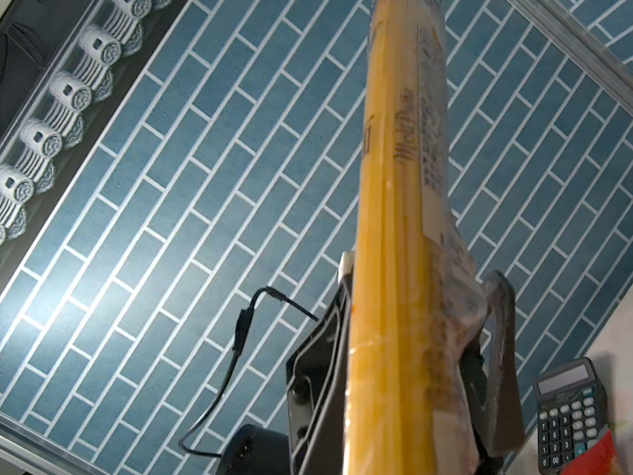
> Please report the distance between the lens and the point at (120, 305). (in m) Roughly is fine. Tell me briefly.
The estimated depth of the point at (120, 305) from the camera is 0.68m.
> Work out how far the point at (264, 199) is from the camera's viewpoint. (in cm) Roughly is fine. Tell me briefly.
The point at (264, 199) has a depth from the camera of 64cm.
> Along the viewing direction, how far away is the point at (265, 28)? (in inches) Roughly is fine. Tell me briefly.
The point at (265, 28) has a depth from the camera of 25in.
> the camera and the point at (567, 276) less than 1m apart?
Yes
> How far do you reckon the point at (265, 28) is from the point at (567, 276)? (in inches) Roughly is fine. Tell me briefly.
As the crow flies, the point at (265, 28) to the point at (567, 276) is 25in.
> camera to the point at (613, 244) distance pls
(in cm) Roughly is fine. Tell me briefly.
The camera sees the point at (613, 244) at a depth of 58cm.
